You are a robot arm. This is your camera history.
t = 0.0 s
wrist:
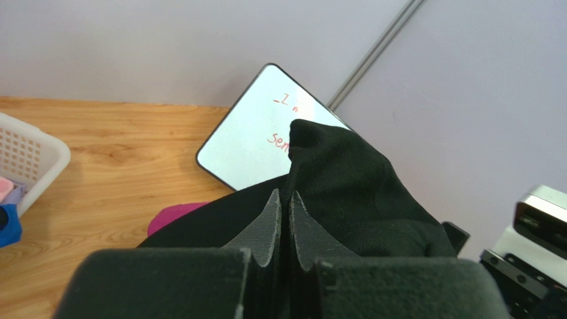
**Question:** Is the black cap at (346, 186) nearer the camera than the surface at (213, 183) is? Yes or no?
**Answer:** yes

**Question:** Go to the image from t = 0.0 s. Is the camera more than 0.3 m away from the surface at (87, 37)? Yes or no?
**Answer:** yes

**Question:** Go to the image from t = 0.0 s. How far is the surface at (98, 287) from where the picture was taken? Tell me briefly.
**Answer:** Close to 0.03 m.

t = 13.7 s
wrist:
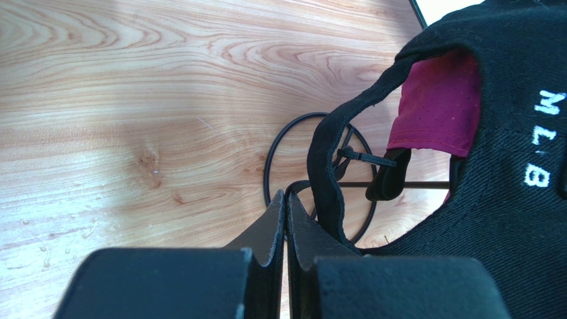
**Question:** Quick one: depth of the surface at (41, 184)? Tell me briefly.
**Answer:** Looks like 0.17 m.

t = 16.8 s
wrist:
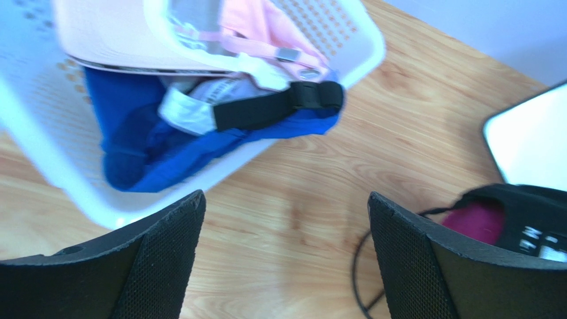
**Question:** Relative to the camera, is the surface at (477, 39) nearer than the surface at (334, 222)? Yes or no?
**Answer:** no

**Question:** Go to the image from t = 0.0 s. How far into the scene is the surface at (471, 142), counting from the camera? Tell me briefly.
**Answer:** Roughly 0.72 m from the viewpoint.

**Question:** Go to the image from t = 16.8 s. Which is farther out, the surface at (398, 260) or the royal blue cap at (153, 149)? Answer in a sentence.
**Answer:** The royal blue cap at (153, 149) is deeper.

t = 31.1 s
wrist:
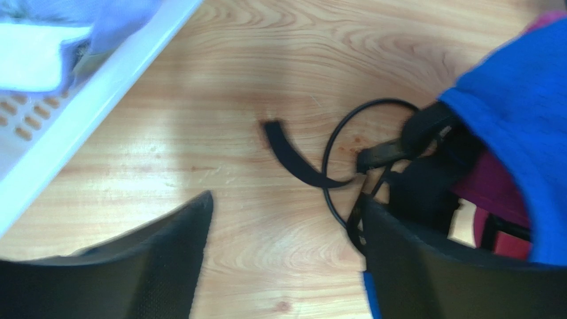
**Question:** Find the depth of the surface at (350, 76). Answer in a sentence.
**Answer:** The depth is 0.27 m.

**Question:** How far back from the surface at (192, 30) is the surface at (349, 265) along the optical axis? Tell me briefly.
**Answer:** Close to 0.07 m.

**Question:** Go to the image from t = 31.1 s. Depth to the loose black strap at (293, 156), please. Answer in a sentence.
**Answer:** I'd estimate 0.26 m.

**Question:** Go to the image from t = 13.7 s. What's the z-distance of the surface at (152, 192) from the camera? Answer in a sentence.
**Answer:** The depth is 0.21 m.

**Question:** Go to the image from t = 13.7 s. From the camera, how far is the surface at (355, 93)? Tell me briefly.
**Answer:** Roughly 0.33 m from the viewpoint.

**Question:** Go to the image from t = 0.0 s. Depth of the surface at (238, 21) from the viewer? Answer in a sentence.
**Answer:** I'd say 0.63 m.

